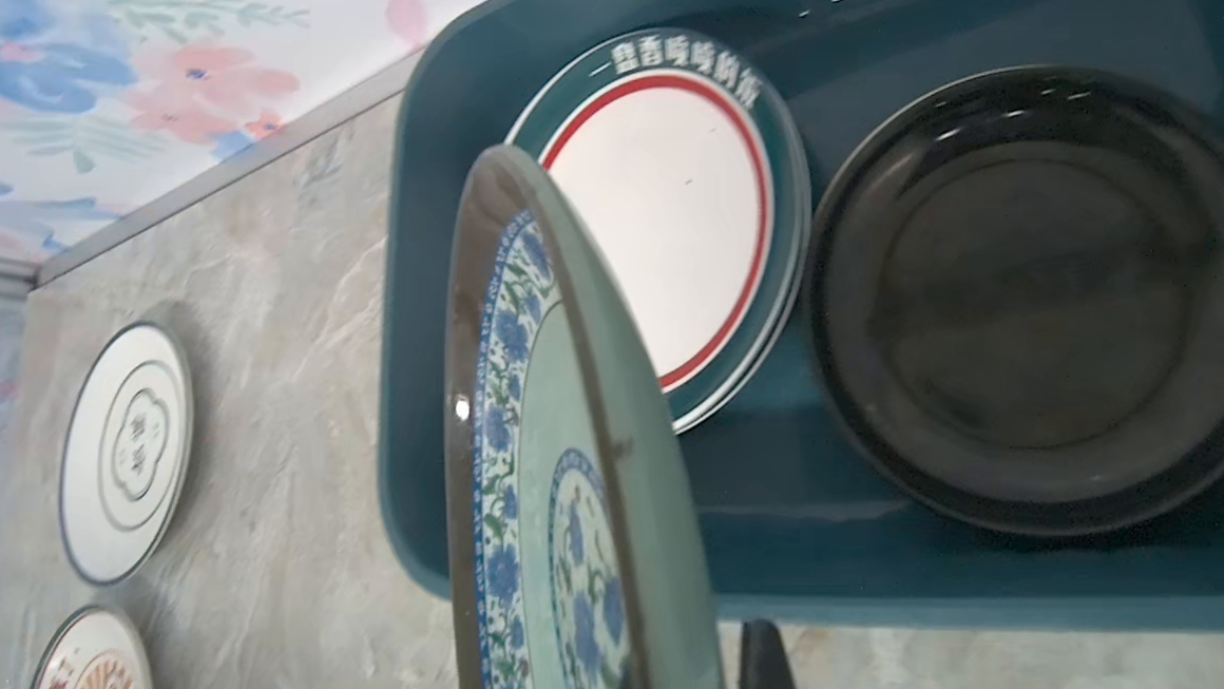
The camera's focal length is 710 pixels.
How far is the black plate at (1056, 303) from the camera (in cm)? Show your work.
Real span ≈ 14.8 cm
Opposite edges: (1017, 68), (1091, 534)
Span in pixels = sqrt((1091 - 1017)^2 + (534 - 68)^2) = 472 px
Distance from the camera = focal length * real span / span in pixels = 710 * 14.8 / 472 = 22.3 cm
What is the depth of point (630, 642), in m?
0.062
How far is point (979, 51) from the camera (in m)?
0.285
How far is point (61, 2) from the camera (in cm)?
42.9
